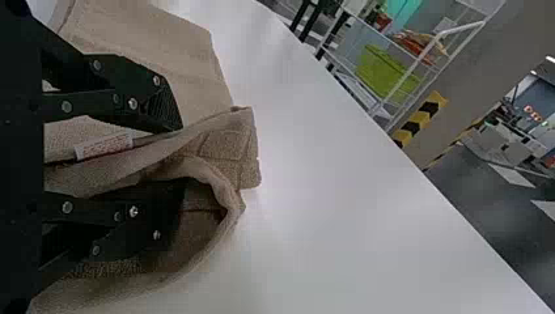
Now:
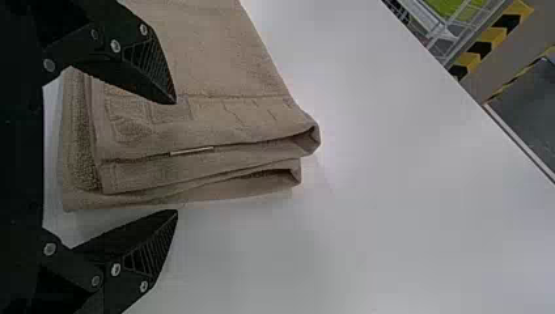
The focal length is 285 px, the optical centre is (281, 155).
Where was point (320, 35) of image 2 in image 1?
[271, 84]
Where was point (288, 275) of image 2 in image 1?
[224, 264]
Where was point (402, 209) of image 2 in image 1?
[338, 224]
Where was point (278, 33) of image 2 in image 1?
[233, 75]
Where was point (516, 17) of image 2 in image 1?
[435, 105]
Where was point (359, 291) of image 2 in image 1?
[294, 287]
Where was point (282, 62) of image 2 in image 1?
[235, 95]
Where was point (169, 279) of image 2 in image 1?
hidden
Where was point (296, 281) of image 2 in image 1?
[231, 271]
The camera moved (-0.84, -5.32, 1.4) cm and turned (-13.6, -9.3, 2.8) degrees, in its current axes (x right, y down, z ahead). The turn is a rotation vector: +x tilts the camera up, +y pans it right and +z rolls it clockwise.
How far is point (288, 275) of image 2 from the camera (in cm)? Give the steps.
Match in image 1: (224, 264)
Lens distortion: small
Without the rotation = (224, 264) rotated by (13.6, 9.3, -2.8) degrees = (276, 192)
Parallax in y = 192 − 275 = -83 px
Pixels from centre = 192 − 155 = 37 px
Depth = (focal length × move down − pixels from centre × move ahead) ÷ parallax = (285 × (-5.32) − 37 × 1.4) ÷ (-83) = (-1516.2 − 51.8) ÷ (-83) = -1568 ÷ (-83) = 18.9 cm
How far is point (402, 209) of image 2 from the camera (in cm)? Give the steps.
Match in image 1: (338, 224)
Lens distortion: small
Without the rotation = (338, 224) rotated by (13.6, 9.3, -2.8) degrees = (388, 152)
Parallax in y = 152 − 209 = -57 px
Pixels from centre = 152 − 155 = -3 px
Depth = (focal length × move down − pixels from centre × move ahead) ÷ parallax = (285 × (-5.32) − (-3) × 1.4) ÷ (-57) = (-1516.2 − (-4.2)) ÷ (-57) = -1512 ÷ (-57) = 26.5 cm
